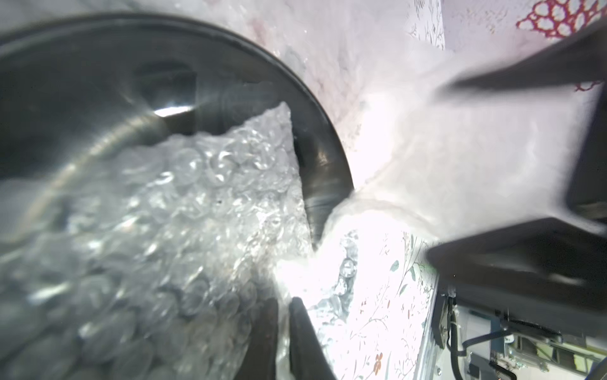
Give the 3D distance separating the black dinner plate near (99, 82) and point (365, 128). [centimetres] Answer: 16.1 cm
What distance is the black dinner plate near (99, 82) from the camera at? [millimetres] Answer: 57 mm
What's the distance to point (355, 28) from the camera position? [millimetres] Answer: 159 mm
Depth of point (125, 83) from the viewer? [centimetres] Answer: 6.1 cm
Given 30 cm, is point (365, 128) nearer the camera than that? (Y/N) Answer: Y
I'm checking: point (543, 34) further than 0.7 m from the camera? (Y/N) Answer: N
